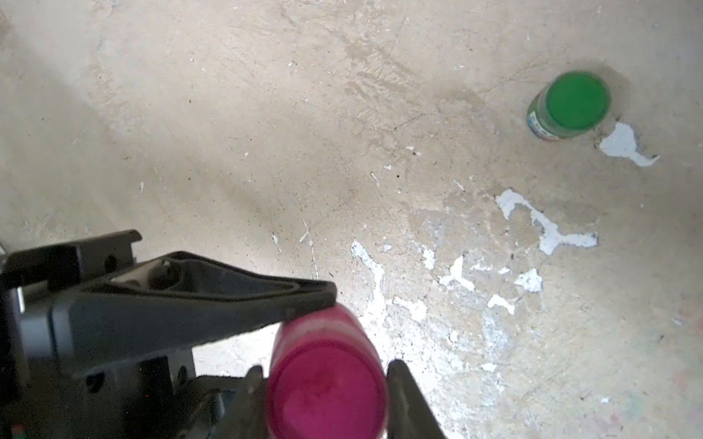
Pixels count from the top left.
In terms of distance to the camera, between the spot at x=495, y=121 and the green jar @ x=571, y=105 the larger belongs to the spot at x=495, y=121.
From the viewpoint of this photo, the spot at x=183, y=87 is two hundred eighty-three millimetres away.
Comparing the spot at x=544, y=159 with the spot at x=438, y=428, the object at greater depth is the spot at x=544, y=159.
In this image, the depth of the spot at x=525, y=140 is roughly two hundred thirty-nine millimetres.
